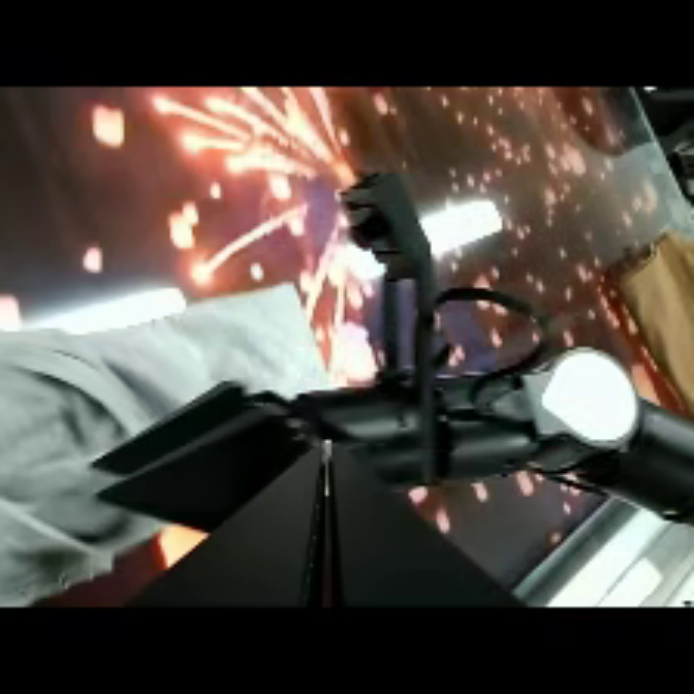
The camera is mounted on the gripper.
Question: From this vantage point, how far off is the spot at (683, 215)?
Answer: Along the camera's viewing axis, the spot at (683, 215) is 107.4 centimeters out.

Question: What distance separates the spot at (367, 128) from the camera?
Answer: From where the picture was taken, the spot at (367, 128) is about 70.5 centimeters away.

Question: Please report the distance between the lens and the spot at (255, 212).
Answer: From the viewpoint of this photo, the spot at (255, 212) is 59.6 centimeters away.

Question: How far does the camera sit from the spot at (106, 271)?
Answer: The z-distance from the camera to the spot at (106, 271) is 50.4 centimeters.

